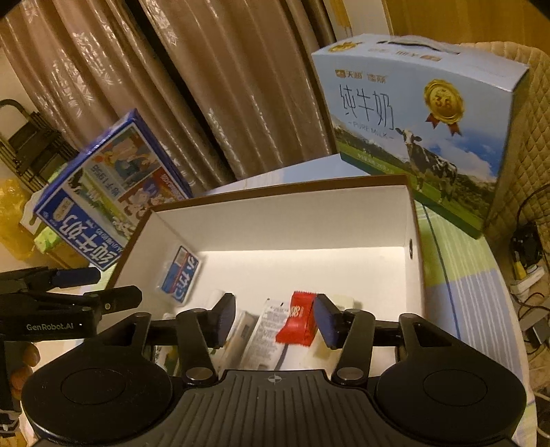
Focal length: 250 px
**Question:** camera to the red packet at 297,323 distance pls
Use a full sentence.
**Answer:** From the lens, the red packet at 297,323 is about 26.3 centimetres away.

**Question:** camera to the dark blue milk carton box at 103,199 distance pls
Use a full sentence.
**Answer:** From the lens, the dark blue milk carton box at 103,199 is about 40.2 centimetres away.

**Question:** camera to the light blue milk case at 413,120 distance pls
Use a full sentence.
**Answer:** From the lens, the light blue milk case at 413,120 is about 23.7 centimetres away.

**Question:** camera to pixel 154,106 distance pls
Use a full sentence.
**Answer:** From the lens, pixel 154,106 is about 112.7 centimetres away.

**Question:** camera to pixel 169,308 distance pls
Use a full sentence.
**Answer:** From the lens, pixel 169,308 is about 36.4 centimetres away.

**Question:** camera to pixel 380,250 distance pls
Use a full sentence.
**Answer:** From the lens, pixel 380,250 is about 30.3 centimetres away.

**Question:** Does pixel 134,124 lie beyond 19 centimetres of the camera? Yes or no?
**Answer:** Yes

